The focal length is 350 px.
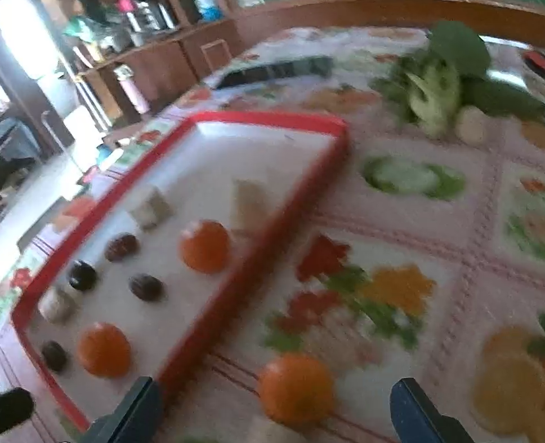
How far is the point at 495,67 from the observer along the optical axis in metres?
0.355

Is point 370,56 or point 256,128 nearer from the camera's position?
point 256,128

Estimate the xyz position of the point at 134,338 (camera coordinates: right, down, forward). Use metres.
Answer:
(-0.096, 0.077, 0.215)

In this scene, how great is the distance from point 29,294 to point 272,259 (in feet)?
0.770

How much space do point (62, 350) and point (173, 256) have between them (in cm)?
11.8

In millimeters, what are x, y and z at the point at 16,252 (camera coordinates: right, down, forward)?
(-1879, 131, 2044)

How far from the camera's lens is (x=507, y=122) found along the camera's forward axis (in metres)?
0.268

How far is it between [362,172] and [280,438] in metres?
0.201

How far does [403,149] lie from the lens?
0.897 feet

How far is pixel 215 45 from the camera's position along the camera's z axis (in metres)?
1.344

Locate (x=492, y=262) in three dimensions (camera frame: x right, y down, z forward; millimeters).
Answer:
(133, 19, 179)

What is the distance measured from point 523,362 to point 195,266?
20.9 cm

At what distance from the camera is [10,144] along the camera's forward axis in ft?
9.929

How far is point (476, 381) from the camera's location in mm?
136

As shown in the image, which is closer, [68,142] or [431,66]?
[431,66]

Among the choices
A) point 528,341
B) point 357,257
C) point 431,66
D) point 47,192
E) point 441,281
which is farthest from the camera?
point 47,192

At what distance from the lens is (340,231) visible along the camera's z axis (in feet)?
0.755

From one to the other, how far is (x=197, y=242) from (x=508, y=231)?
0.206 meters

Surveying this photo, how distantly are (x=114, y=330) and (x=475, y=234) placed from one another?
23.9 cm

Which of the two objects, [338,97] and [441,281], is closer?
[441,281]

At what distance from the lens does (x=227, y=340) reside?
196 mm

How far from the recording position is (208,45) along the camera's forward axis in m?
1.342

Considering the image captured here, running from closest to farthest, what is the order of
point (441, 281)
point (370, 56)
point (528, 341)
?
point (528, 341)
point (441, 281)
point (370, 56)
